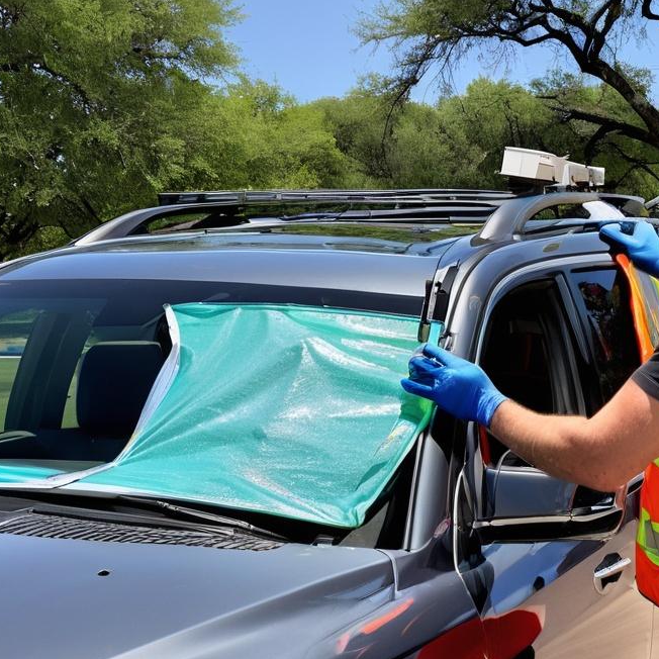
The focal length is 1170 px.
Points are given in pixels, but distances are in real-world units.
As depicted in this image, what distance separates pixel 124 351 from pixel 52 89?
21096 mm

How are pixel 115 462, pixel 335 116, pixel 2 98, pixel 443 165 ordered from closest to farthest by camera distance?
pixel 115 462 < pixel 2 98 < pixel 443 165 < pixel 335 116

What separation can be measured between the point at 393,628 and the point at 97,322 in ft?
5.11

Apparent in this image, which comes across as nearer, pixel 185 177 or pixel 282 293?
pixel 282 293

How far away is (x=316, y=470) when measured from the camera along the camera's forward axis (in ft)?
8.12

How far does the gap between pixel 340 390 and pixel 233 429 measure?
0.25m

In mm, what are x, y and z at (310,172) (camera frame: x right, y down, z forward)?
(-622, -5318, 39965)

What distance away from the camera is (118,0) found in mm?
23355

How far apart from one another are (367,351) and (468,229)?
0.87 meters

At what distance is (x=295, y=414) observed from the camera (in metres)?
2.63

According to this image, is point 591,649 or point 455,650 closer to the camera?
point 455,650

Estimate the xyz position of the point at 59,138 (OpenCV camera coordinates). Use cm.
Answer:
(-509, -359, 2249)

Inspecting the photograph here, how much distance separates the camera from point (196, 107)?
24.7 m

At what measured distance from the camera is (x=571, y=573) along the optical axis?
108 inches

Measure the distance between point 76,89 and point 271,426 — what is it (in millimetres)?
21684

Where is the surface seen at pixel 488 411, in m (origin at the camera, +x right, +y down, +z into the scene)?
(0.33, 0.17, 2.42)

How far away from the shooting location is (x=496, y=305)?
9.43 ft

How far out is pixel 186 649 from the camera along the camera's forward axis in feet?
5.91

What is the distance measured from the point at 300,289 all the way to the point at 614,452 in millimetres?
947

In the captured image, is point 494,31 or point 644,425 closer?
point 644,425

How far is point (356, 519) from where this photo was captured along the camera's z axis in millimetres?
2355

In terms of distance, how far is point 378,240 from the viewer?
3.23 m

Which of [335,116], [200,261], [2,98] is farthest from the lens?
[335,116]
